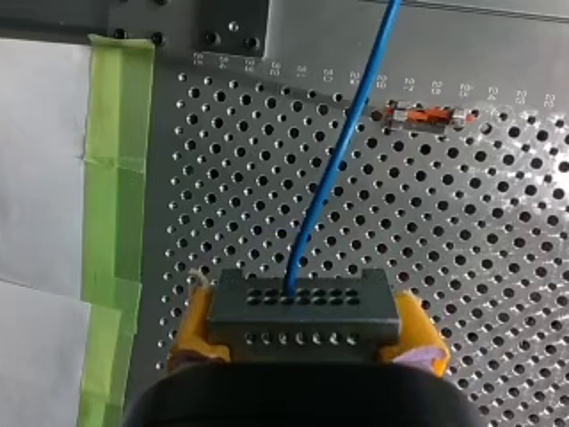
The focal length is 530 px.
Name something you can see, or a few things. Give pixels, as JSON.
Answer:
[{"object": "dark connector", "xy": [299, 308]}]

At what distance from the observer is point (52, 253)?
0.457 m

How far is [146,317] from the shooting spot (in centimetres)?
45.5

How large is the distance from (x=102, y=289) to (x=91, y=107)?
0.150 m

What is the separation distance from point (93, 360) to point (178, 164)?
0.190 meters

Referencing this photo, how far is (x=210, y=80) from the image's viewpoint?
418 millimetres

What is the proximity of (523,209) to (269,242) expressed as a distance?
0.196 meters

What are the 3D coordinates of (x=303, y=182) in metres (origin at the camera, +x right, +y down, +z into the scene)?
(0.015, -0.024, 0.417)

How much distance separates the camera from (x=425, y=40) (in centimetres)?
38.9

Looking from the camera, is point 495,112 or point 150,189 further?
point 150,189

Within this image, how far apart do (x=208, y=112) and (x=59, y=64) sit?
125 mm

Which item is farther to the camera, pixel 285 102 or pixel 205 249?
pixel 205 249

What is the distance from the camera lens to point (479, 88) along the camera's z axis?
15.32 inches

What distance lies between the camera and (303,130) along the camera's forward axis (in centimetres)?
41.1

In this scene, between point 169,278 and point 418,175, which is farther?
point 169,278

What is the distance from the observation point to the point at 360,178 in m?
0.411

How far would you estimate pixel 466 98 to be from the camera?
0.391 meters

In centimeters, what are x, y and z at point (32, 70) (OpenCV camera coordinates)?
(-19.9, -11.3, 43.3)
